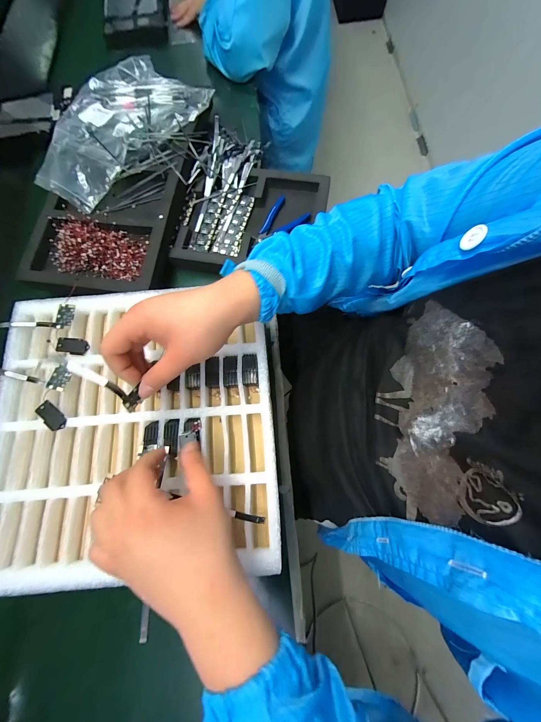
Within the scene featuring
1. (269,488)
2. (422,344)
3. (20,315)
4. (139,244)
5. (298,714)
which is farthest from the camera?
(139,244)

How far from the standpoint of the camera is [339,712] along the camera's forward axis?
0.193 meters

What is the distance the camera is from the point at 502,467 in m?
0.169

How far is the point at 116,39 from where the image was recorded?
2.231 feet

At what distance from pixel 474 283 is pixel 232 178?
0.462 metres

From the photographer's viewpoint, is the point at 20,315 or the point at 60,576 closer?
the point at 60,576

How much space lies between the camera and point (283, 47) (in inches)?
25.13

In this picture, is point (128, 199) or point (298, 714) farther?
point (128, 199)

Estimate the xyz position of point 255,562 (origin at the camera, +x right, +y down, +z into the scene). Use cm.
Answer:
(-1.5, 20.9, 27.4)

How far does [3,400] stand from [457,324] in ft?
1.677

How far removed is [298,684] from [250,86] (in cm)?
100.5

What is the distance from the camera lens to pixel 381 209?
0.289 meters

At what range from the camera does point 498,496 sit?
176mm

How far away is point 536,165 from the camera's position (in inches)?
7.84

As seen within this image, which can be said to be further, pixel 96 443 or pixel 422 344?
pixel 96 443

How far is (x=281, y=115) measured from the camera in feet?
2.548

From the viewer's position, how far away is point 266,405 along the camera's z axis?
1.048 feet

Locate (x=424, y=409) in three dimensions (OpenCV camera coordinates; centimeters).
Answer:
(14.7, 4.6, 25.2)

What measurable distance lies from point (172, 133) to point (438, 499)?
67.3cm

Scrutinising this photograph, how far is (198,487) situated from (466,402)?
235 millimetres

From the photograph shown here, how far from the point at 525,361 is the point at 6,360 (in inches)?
21.31

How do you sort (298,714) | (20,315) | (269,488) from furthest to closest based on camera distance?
(20,315)
(269,488)
(298,714)

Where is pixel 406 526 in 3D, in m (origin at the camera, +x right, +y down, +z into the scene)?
(0.115, 0.140, 0.224)
